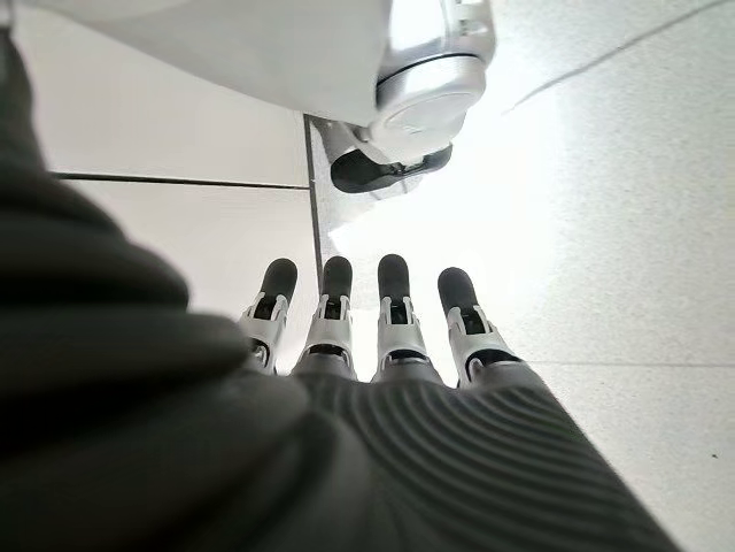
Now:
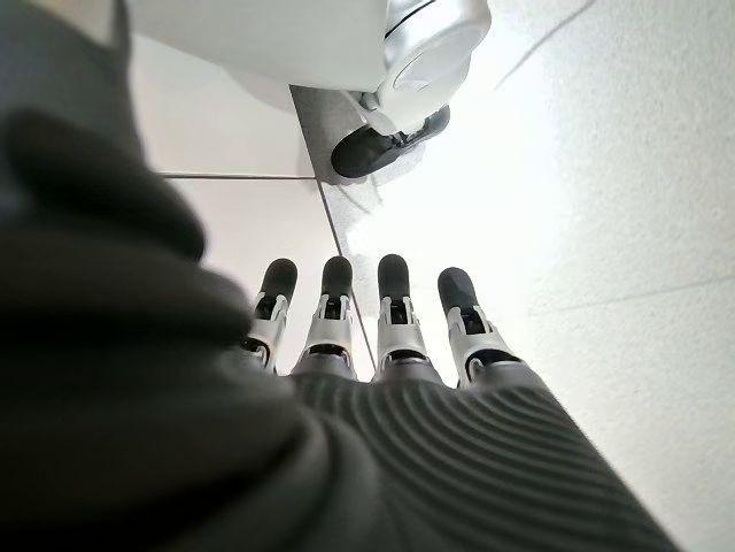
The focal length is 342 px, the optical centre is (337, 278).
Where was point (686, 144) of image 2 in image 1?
[666, 231]
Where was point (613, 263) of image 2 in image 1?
[575, 328]
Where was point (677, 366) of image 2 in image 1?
[615, 436]
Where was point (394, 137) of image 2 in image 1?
[392, 166]
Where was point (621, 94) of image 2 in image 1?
[616, 171]
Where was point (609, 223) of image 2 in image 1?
[578, 290]
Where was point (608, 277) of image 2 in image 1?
[567, 340]
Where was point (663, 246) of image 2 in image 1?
[624, 322]
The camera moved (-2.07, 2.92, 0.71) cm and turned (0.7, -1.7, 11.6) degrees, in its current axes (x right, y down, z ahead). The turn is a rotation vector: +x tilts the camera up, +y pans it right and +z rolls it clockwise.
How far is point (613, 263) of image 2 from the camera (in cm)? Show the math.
Match in image 1: (575, 328)
Lens distortion: small
With the camera's turn undone = (575, 328) rotated by (-0.7, 1.7, -11.6) degrees = (596, 282)
Parallax in y = 282 - 263 = 19 px
Pixels from centre = 282 - 278 = 4 px
Depth = (focal length * move down - pixels from centre * move ahead) / parallax = (342 * 2.92 - 4 * 0.71) / 19 = (998.64 - 2.84) / 19 = 995.8 / 19 = 52.4 cm
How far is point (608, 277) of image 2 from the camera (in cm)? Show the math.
Match in image 1: (567, 340)
Lens distortion: small
With the camera's turn undone = (567, 340) rotated by (-0.7, 1.7, -11.6) degrees = (591, 296)
Parallax in y = 296 - 277 = 19 px
Pixels from centre = 296 - 278 = 18 px
Depth = (focal length * move down - pixels from centre * move ahead) / parallax = (342 * 2.92 - 18 * 0.71) / 19 = (998.64 - 12.78) / 19 = 985.86 / 19 = 51.9 cm
